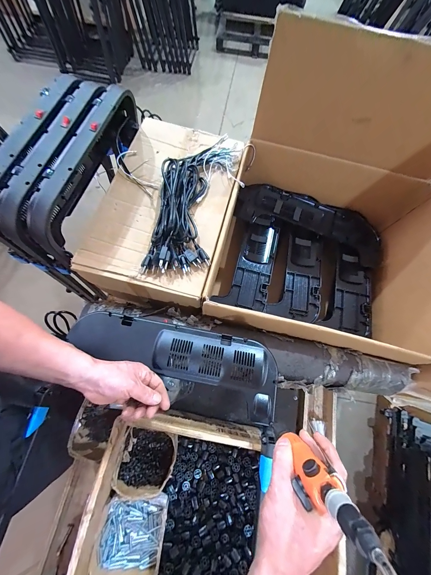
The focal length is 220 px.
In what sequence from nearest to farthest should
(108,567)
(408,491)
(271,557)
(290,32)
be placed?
(271,557) → (290,32) → (108,567) → (408,491)

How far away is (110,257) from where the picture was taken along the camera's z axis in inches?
22.63

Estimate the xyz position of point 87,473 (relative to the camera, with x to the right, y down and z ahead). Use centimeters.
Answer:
(-36.3, 52.6, 62.6)

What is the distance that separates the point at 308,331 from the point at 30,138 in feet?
2.624

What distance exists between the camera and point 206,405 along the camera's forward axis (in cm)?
70.5

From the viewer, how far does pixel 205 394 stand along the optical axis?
2.318 ft

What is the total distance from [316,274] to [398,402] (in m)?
1.075

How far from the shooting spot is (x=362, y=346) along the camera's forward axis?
0.551 meters

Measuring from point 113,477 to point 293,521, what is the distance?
0.474 m

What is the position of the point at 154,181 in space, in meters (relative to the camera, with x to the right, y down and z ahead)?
(-0.181, -0.316, 0.660)

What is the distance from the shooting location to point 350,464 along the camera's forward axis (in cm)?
126.0

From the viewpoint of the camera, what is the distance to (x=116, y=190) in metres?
0.637

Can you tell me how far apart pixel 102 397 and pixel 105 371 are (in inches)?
1.90

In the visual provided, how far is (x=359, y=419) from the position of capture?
1.295 metres

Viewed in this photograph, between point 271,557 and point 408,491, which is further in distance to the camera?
point 408,491

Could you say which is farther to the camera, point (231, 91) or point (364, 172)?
point (231, 91)

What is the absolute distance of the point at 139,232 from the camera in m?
0.608

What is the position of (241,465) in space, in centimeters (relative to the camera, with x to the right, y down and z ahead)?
(7.2, 48.4, 60.3)

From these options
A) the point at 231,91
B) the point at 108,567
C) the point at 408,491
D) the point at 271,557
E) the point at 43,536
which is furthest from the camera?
the point at 231,91

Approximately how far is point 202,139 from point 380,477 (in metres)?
1.790

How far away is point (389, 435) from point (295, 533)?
1376mm

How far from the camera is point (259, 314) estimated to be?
508 millimetres

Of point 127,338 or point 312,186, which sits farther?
point 312,186
